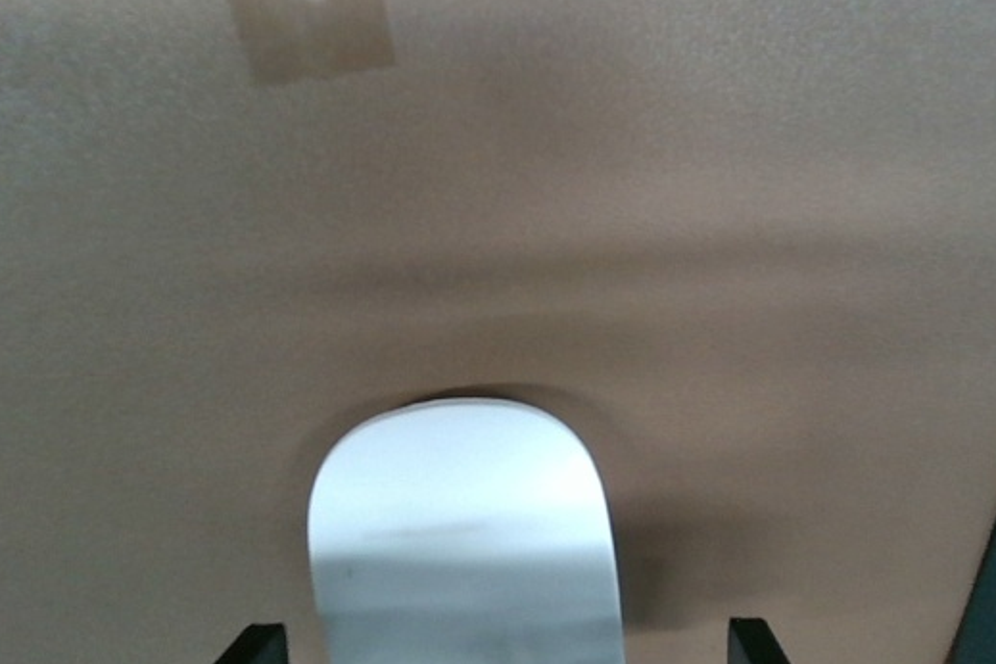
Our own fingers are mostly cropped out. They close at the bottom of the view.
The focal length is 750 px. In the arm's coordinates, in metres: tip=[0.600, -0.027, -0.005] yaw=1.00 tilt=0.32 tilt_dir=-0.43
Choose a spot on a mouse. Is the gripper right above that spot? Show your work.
Mouse: at (465, 555)
Where the gripper would land: (511, 634)
Error right in the picture ≈ -0.009 m
Error up in the picture ≈ 0.027 m
Picture right, in the arm's axes = (cos(yaw), sin(yaw)) = (cos(1.00), sin(1.00)) = (0.540, 0.841)
Picture up, in the arm's axes = (-sin(yaw), cos(yaw)) = (-0.841, 0.540)
Move = error right × picture right + error up × picture up = -0.009 × (0.540, 0.841) + 0.027 × (-0.841, 0.540) = (-0.028, 0.007) m
New position = tip + move = (0.600, -0.027) + (-0.028, 0.007) = (0.572, -0.020) m
Length of the move = √((-0.028)² + 0.007²) = 0.029 m
Lined up (within 0.02 m)? 0.029 ≥ 0.02, so no
